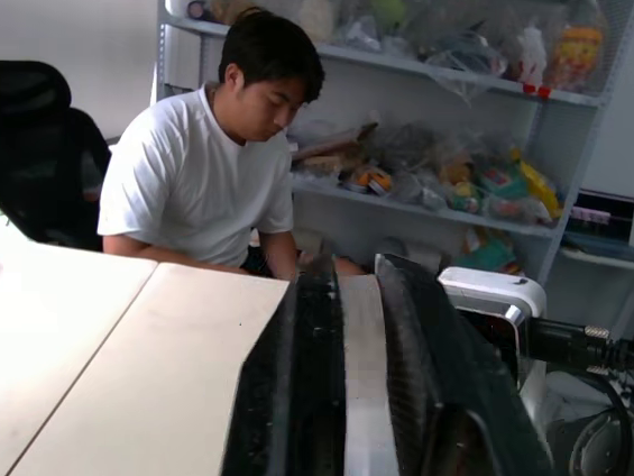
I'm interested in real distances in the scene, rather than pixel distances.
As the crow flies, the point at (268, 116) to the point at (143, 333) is 55 centimeters.
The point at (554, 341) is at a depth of 17 centimeters.
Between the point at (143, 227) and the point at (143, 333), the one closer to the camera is the point at (143, 333).
